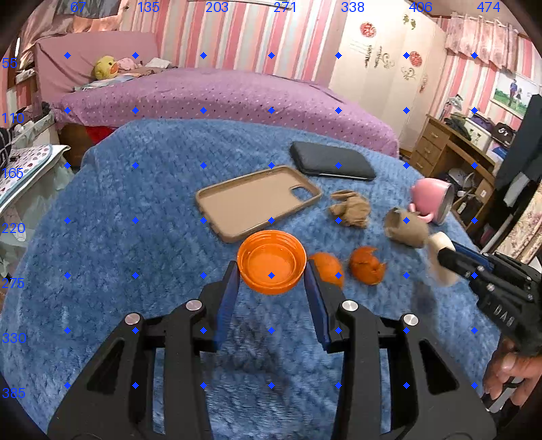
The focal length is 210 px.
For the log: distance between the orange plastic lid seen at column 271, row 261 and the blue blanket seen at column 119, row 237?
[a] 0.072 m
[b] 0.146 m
[b]
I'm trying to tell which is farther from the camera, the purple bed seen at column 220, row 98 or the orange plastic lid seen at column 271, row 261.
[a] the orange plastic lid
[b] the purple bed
[b]
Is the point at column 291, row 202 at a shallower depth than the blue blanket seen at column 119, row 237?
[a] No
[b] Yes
[a]
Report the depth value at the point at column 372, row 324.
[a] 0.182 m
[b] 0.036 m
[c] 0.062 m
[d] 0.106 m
[c]
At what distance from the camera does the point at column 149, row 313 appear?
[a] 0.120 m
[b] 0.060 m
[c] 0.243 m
[a]
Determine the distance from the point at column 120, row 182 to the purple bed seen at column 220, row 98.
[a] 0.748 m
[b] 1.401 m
[a]
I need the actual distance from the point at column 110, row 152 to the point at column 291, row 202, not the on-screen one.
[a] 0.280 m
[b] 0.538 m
[a]
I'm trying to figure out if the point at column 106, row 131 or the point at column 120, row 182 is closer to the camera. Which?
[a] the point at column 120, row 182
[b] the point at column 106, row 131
[a]
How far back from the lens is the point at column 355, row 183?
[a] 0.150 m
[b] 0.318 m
[b]
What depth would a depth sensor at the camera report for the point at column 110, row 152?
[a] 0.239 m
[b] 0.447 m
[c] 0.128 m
[a]
